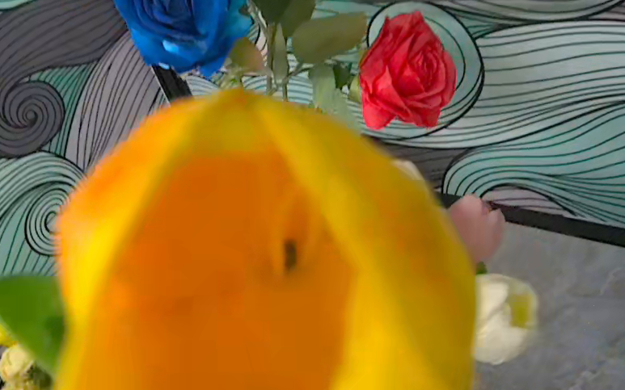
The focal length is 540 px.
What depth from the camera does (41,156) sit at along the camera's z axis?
2.390 ft

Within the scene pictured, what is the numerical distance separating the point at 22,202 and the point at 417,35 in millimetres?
597

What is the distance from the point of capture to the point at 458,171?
72.8cm

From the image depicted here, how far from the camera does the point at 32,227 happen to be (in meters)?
0.740

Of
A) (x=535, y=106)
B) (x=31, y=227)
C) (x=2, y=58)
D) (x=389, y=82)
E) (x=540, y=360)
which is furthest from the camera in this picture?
(x=31, y=227)

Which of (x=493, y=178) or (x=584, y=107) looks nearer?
(x=584, y=107)

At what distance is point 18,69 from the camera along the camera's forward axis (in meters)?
0.675

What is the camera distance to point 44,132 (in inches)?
28.49

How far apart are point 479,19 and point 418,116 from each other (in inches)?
10.29

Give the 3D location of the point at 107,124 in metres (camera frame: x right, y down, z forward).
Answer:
(-0.309, -0.102, 0.803)

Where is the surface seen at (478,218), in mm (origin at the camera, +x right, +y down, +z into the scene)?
(85, 8, 295)

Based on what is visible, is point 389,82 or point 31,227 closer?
point 389,82

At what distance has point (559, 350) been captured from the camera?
0.560m

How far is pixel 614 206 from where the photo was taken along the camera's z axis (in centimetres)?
63.9

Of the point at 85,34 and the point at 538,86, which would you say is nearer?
the point at 538,86

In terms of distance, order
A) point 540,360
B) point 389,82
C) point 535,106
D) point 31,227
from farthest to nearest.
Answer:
point 31,227 > point 535,106 > point 540,360 > point 389,82

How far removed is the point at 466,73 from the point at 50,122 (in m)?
0.550

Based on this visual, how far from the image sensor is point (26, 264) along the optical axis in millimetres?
747

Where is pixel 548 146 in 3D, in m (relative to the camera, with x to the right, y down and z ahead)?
(0.265, -0.057, 0.634)

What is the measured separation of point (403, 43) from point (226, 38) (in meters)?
0.149

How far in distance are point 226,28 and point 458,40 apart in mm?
424

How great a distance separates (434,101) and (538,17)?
244 millimetres

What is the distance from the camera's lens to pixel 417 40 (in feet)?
1.160
